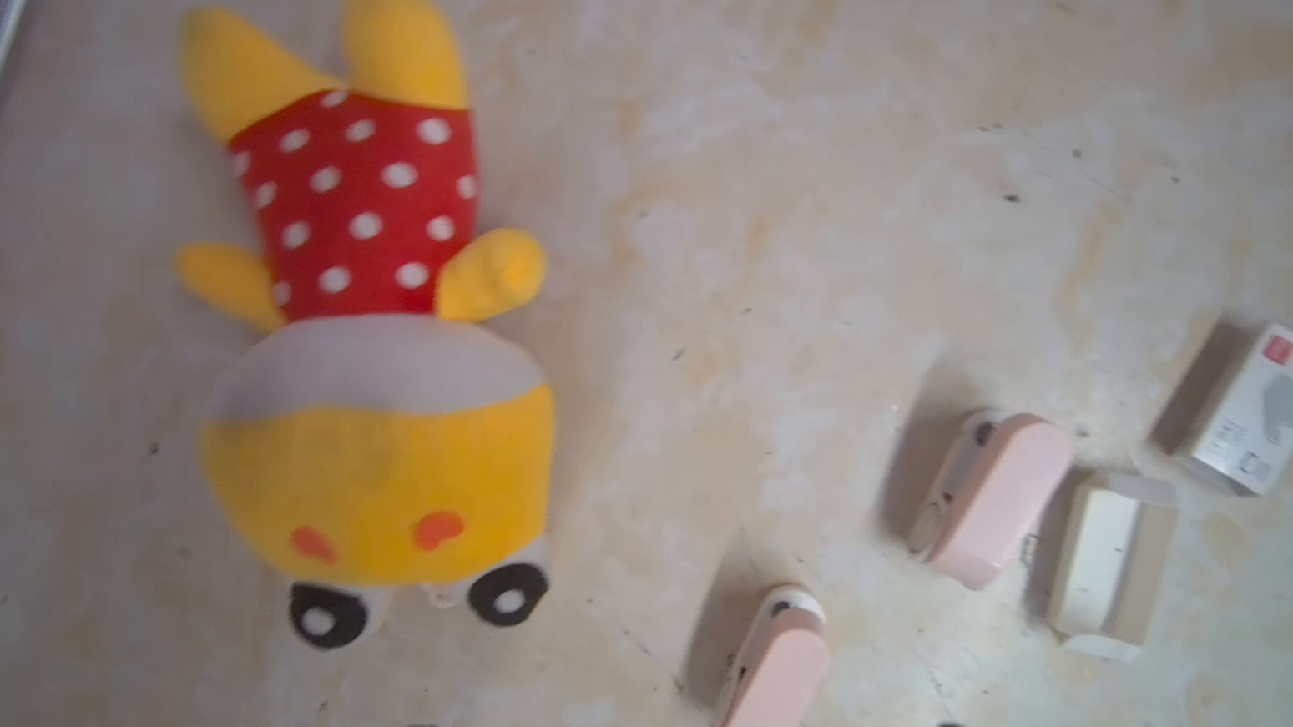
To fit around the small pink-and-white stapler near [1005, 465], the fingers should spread 3.9 cm.
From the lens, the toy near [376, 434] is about 17.4 cm away.
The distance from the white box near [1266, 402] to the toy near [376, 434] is 31.5 cm.
